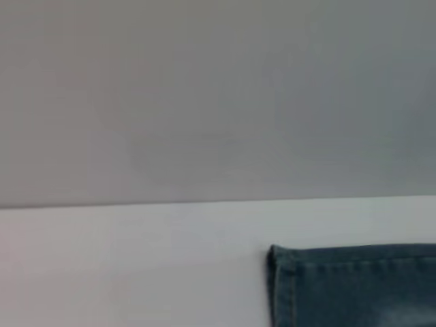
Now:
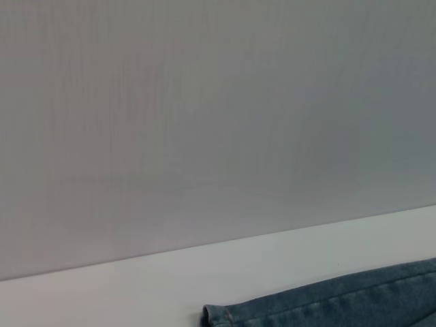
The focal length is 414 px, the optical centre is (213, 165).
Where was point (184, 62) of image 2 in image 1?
[319, 50]
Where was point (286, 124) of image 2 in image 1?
[393, 106]
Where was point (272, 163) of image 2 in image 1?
[375, 137]
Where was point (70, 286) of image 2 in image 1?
[200, 215]
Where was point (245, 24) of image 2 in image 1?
[374, 23]
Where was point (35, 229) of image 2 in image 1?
[183, 169]
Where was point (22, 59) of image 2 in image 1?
[205, 44]
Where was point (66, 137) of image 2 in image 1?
[220, 102]
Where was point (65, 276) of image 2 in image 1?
[196, 208]
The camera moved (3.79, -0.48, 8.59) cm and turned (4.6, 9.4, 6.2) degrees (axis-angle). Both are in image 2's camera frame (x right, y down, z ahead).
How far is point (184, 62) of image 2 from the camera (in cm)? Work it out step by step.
Match in image 1: (319, 50)
Lens distortion: small
Without the rotation = (319, 50) rotated by (-4.6, -9.4, -6.2) degrees = (237, 81)
Disparity in x = 237 - 184 = 53 px
Pixels from centre = 237 - 213 = 24 px
Depth = (focal length × move right - pixels from centre × move ahead) / disparity = (414 × 3.79 - 24 × 8.59) / 53 = (1569.06 - 206.16) / 53 = 1362.9 / 53 = 25.7 cm
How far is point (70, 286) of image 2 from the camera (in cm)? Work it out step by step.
Match in image 1: (200, 215)
Lens distortion: small
Without the rotation = (200, 215) rotated by (-4.6, -9.4, -6.2) degrees = (138, 255)
Disparity in x = 138 - 70 = 68 px
Pixels from centre = 138 - 213 = -75 px
Depth = (focal length × move right - pixels from centre × move ahead) / disparity = (414 × 3.79 - (-75) × 8.59) / 68 = (1569.06 - (-644.25)) / 68 = 2213.31 / 68 = 32.5 cm
